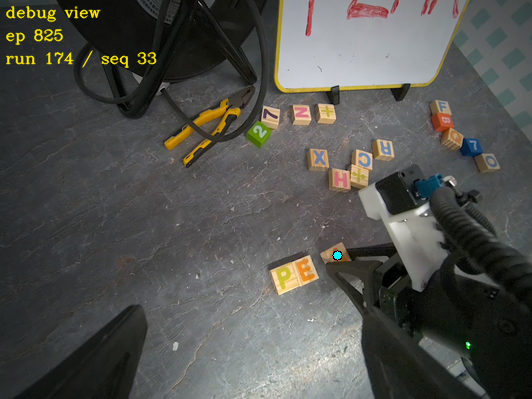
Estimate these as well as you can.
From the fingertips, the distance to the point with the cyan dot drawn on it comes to 0.25 m.
